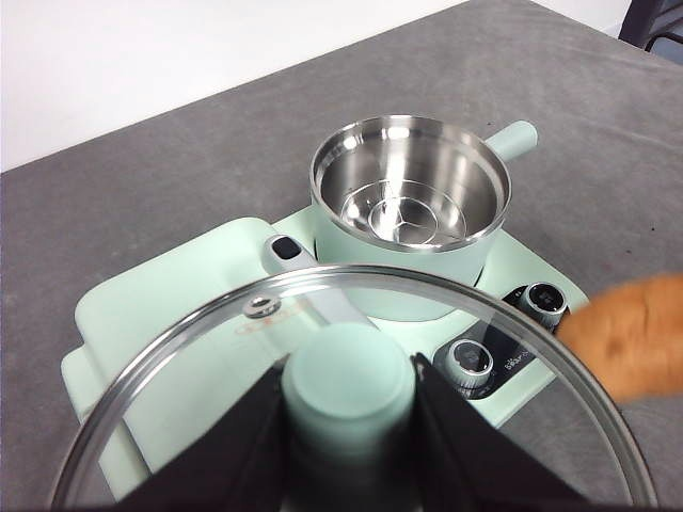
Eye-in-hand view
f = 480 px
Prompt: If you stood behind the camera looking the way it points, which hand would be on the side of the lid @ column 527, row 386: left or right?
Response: Right.

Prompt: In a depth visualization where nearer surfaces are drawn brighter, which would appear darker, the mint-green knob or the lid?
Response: The lid.

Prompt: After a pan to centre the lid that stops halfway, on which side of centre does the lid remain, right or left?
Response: Right.

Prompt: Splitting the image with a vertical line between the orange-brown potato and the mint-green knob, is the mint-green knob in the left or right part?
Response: Left.

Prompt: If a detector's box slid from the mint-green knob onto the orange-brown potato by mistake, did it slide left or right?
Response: Right.

